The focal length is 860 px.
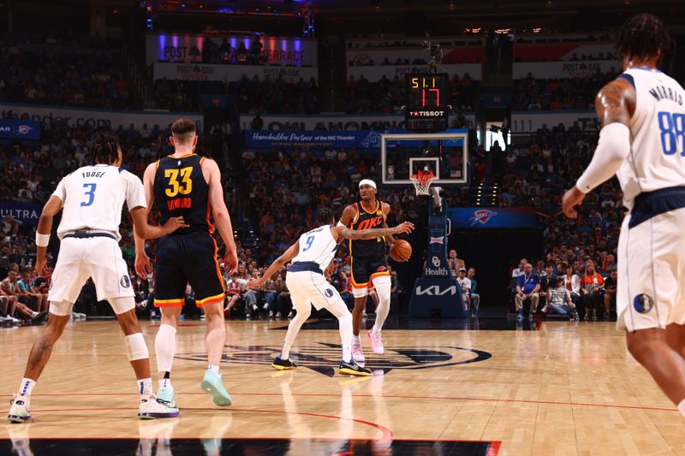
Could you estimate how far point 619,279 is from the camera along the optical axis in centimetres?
411

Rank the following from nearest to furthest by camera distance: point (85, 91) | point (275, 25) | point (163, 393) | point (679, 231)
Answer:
1. point (679, 231)
2. point (163, 393)
3. point (85, 91)
4. point (275, 25)

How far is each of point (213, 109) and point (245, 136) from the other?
3.51m

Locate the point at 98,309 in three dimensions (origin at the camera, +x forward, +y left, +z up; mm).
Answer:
(22656, 6442, -2143)

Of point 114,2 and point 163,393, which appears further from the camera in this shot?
point 114,2

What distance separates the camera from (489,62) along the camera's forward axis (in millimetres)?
34906

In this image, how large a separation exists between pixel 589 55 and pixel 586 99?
9.70 feet

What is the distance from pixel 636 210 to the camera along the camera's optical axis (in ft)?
13.5

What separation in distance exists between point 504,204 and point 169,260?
20.6 m

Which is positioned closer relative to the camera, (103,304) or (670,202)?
(670,202)

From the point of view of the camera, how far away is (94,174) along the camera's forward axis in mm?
6629

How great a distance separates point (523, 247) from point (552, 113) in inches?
293

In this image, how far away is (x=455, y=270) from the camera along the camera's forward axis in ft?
71.2

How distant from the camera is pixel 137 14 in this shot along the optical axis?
36.5 meters

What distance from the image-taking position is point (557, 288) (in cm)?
1995

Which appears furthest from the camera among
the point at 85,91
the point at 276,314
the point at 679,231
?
the point at 85,91

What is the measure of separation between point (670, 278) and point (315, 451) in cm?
241

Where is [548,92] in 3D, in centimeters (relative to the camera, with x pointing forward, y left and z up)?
(3288, -787, 517)

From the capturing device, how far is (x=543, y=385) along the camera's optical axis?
28.2ft

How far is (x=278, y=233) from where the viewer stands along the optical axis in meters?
27.0

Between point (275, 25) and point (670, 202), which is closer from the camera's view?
point (670, 202)

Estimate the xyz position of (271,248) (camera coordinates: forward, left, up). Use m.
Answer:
(26.00, 2.16, -0.62)

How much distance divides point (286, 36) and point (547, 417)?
32.8 m
